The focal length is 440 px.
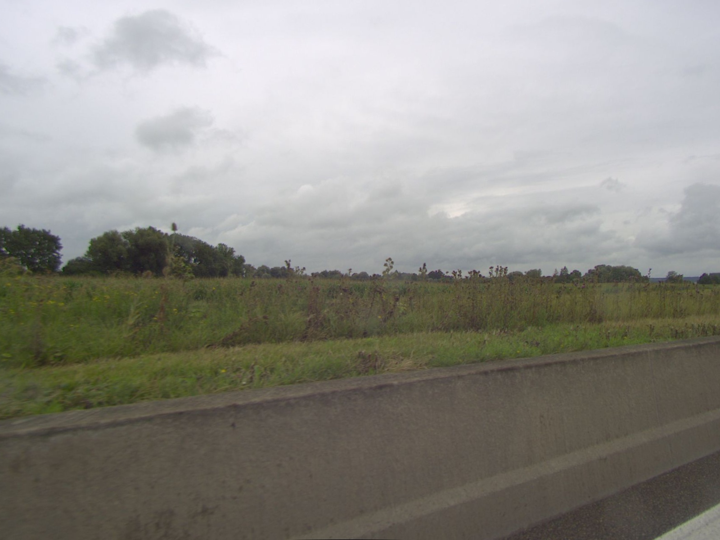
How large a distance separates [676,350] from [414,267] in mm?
2594

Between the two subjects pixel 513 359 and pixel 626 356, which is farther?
pixel 626 356

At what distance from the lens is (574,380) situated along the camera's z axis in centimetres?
316

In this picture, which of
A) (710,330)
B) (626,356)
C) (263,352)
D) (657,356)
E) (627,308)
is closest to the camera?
(263,352)

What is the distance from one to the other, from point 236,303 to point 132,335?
117cm

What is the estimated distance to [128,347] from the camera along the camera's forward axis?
3197 mm

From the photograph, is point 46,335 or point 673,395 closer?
point 46,335

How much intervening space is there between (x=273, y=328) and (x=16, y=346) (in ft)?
5.93

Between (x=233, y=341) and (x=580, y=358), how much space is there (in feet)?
8.58

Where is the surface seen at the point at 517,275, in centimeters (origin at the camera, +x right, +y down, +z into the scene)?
(218, 8, 619)

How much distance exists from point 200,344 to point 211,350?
0.23 meters

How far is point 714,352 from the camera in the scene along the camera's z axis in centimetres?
437

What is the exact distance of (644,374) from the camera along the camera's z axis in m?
3.64

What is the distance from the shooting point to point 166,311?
3775mm

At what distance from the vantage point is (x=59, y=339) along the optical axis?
3140mm

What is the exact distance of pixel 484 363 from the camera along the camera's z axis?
113 inches

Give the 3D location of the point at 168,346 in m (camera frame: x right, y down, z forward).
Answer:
(-1.45, 0.55, 3.30)

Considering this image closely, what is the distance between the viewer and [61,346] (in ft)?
10.0

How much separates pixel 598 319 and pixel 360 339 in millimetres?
4274

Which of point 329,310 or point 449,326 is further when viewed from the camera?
point 449,326

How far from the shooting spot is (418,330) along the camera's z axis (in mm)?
4449

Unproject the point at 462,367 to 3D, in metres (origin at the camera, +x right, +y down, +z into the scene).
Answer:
(0.63, 0.58, 2.74)

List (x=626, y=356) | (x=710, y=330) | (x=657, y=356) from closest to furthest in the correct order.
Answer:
(x=626, y=356) → (x=657, y=356) → (x=710, y=330)
